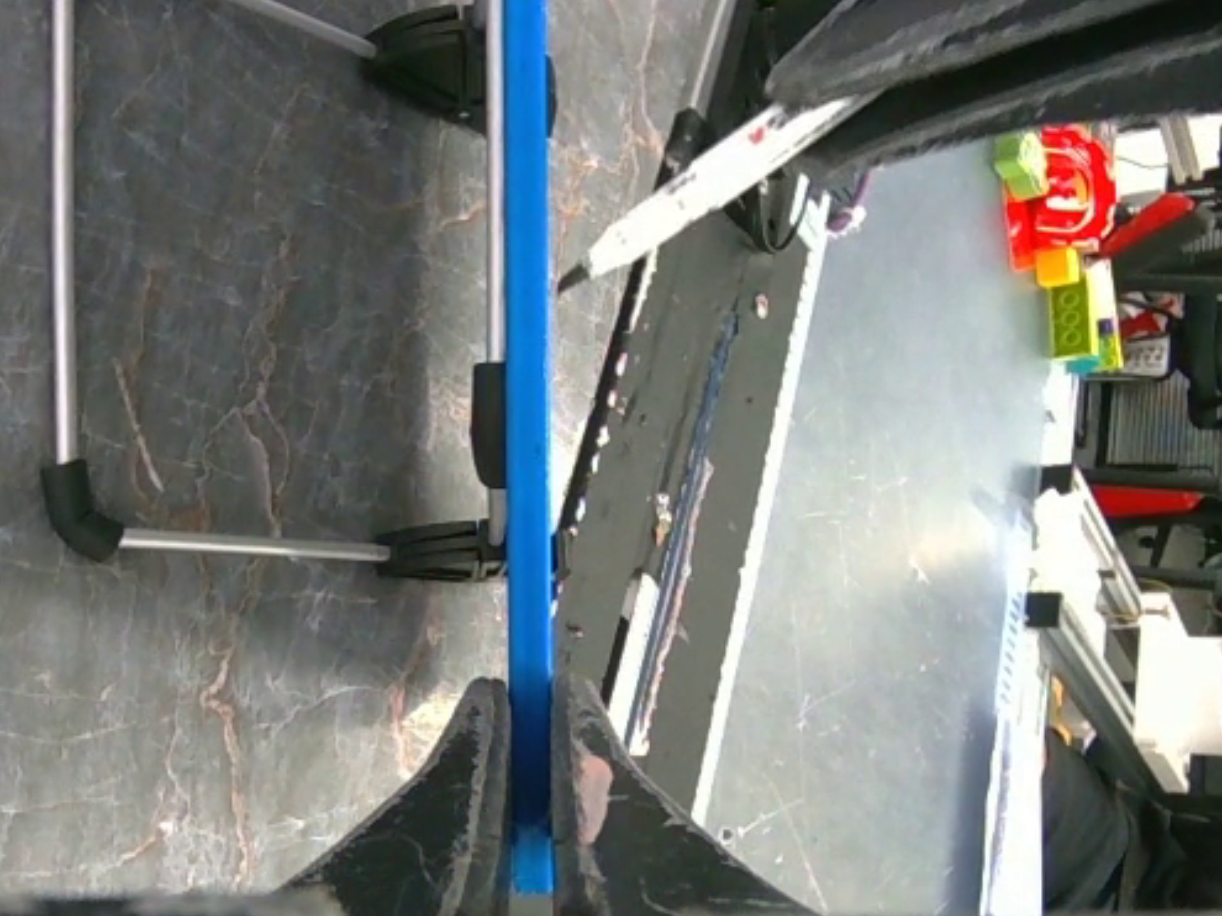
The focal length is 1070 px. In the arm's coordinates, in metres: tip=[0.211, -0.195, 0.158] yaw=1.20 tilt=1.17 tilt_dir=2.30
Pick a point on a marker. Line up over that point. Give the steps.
Marker: pixel (786, 129)
Going straight down, the gripper lands at: (61, 692)
Gap right in the picture ≈ 0.067 m
Gap up in the picture ≈ 0.107 m
Picture right, in the arm's axes = (cos(yaw), sin(yaw)) = (cos(1.20), sin(1.20)) = (0.362, 0.932)
Picture up, in the arm's axes = (-sin(yaw), cos(yaw)) = (-0.932, 0.362)
Move = gap right * picture right + gap up * picture up = 0.067 * (0.362, 0.932) + 0.107 * (-0.932, 0.362) = (-0.075, 0.101) m
Target = tip + move = (0.211, -0.195) + (-0.075, 0.101) = (0.136, -0.094) m
Distance to move = sqrt((-0.075)^2 + 0.101^2) = 0.126 m
Lined up before the move (within 0.02 m)? 0.126 >= 0.02, so no
